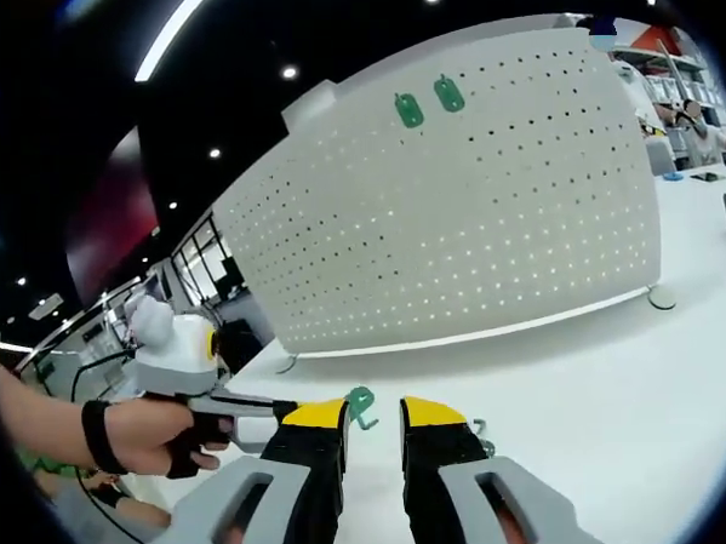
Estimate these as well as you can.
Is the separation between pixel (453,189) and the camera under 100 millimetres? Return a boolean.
false
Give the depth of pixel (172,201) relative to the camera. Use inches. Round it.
around 142 inches
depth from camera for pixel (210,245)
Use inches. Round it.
around 188 inches
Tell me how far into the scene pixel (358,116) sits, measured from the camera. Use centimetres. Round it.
around 28 centimetres
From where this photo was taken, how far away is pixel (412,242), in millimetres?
around 320 millimetres
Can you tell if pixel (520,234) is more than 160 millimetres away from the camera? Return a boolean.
true
